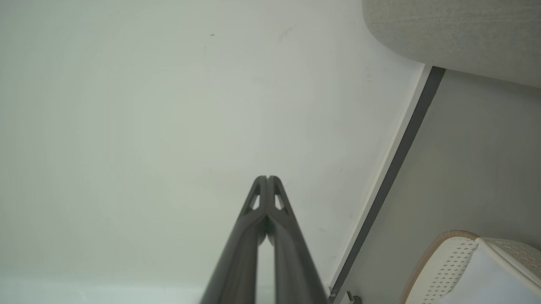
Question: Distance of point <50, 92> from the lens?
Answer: 508 millimeters

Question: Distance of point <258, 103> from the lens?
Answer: 562 millimeters

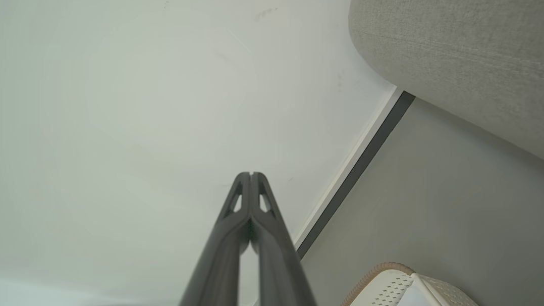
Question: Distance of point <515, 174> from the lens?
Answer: 417 millimeters

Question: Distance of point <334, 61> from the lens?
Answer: 575 millimeters

